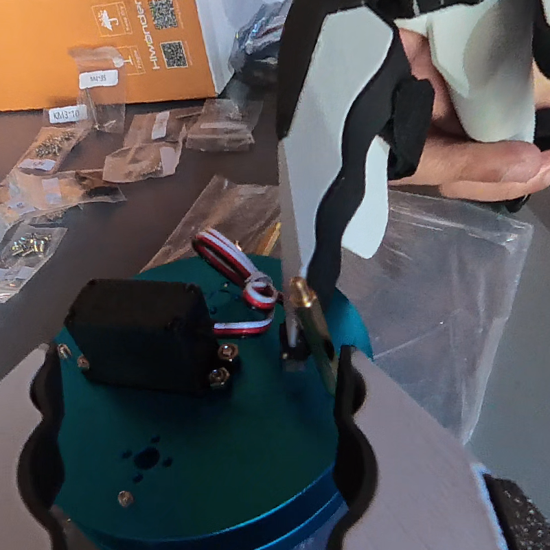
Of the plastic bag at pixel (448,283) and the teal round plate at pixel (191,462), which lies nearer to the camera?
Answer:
The teal round plate, I think.
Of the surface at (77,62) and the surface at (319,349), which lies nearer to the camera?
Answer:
The surface at (319,349), I think.
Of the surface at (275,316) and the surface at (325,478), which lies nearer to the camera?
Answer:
The surface at (325,478), I think.
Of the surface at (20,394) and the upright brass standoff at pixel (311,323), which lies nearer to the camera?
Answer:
The surface at (20,394), I think.
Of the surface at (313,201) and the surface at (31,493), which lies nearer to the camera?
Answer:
The surface at (31,493), I think.
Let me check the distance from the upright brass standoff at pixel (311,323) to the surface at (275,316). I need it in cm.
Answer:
Around 3.7 cm.
